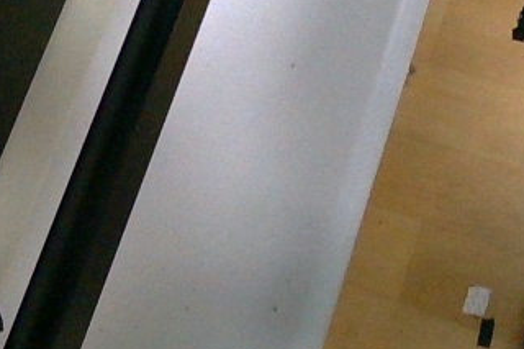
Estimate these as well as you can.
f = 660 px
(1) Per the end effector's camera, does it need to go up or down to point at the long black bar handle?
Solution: up
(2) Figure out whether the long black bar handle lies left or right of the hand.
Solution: left
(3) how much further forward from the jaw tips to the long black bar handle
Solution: 0.013 m
